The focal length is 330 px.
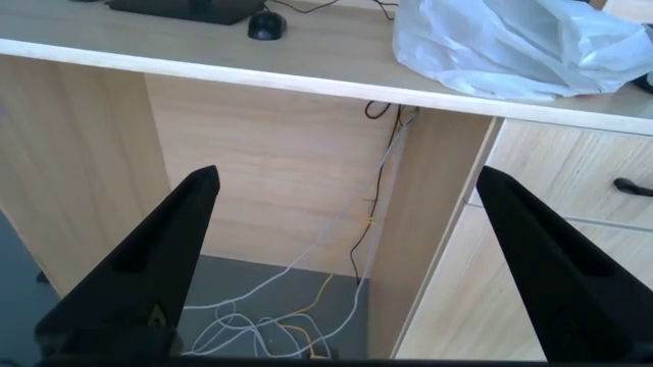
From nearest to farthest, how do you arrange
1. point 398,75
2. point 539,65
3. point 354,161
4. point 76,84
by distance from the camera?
point 539,65
point 398,75
point 76,84
point 354,161

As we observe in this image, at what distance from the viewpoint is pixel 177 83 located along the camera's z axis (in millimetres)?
864

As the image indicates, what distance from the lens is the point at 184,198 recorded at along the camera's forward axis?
106mm

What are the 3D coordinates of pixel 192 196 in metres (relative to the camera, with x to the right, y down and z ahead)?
(-0.042, 0.000, 0.107)

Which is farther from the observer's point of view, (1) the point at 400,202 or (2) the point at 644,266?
(1) the point at 400,202

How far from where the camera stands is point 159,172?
0.998 meters

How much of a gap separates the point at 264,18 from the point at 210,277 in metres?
0.953

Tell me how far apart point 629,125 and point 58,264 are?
3.349 feet

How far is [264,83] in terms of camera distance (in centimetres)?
38.7

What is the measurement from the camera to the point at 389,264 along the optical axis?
2.859 feet

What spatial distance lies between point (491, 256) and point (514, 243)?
470mm

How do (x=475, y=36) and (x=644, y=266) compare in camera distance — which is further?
(x=644, y=266)

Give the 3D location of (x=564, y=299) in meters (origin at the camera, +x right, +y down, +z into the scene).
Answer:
(0.061, 0.026, 0.083)

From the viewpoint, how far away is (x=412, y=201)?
2.335 ft

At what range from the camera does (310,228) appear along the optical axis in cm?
111.5

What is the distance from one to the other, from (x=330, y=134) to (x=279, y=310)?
0.614 meters

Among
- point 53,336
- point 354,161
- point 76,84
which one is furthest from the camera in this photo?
point 354,161

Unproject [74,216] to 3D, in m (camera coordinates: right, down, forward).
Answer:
(-0.558, 0.046, 0.746)

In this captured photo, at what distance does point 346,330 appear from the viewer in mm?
1079

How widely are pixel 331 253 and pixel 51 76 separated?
2.905 feet

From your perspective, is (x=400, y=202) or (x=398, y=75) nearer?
(x=398, y=75)

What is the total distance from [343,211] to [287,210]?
0.182 meters

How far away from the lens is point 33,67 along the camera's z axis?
592 millimetres
